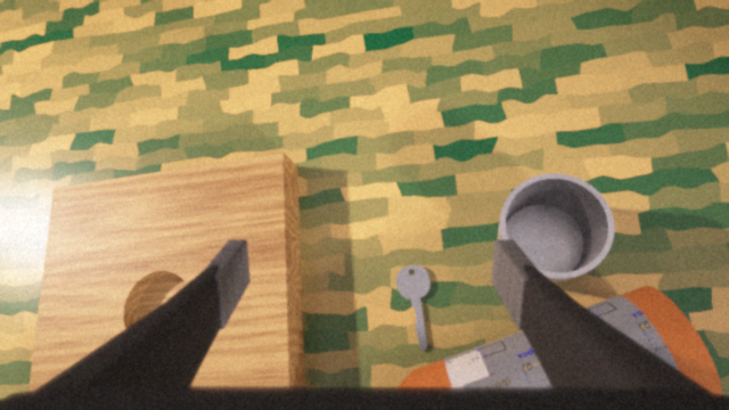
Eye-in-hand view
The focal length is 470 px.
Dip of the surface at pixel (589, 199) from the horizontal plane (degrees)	88
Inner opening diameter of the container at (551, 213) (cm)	5.1
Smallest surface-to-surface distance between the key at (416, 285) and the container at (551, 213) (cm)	4.7
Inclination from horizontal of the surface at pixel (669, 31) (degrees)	0
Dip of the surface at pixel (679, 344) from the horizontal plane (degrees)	6
